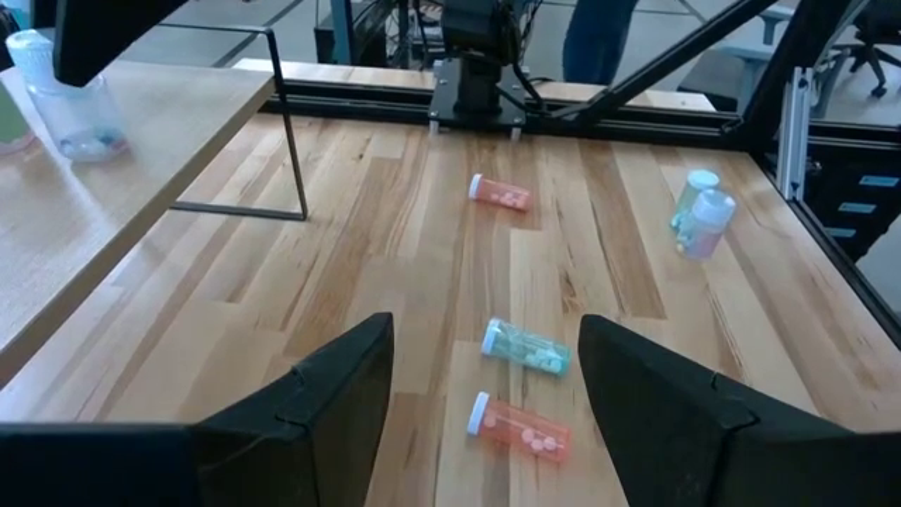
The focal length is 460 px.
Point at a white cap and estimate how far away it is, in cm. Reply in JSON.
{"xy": [714, 204], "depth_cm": 39.6}
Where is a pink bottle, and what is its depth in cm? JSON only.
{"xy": [517, 428], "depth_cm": 29.9}
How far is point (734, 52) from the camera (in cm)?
144.3
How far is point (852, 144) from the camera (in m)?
0.56
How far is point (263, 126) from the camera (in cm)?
57.9
